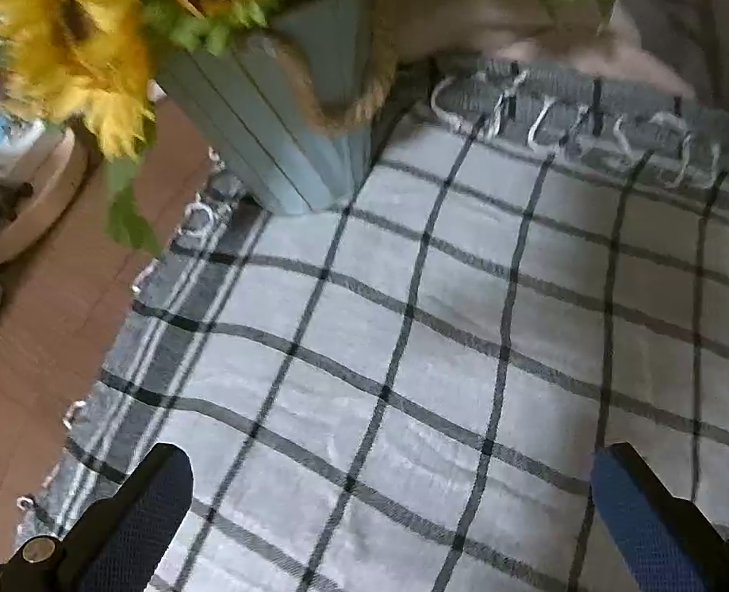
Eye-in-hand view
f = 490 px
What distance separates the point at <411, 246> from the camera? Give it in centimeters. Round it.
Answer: around 30 cm
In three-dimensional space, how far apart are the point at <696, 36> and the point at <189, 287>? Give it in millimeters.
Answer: around 403 mm
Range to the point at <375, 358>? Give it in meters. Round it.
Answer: around 0.27 m
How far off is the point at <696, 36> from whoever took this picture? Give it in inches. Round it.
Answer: around 10 in
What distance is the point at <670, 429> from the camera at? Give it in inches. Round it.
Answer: around 8 in
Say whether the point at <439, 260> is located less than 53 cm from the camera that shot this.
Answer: yes
